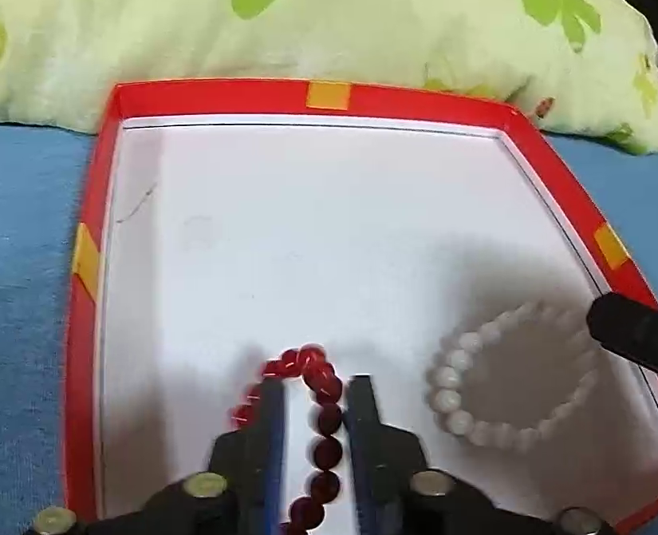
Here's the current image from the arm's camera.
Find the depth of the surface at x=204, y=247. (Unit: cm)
It's roughly 21.0 cm from the lens.
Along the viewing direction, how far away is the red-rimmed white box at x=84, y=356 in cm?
15.0 cm, roughly.
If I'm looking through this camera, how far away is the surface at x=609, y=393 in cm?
Depth: 20.6 cm.
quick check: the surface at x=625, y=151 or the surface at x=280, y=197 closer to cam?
the surface at x=280, y=197
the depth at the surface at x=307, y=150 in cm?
I'd estimate 26.9 cm.
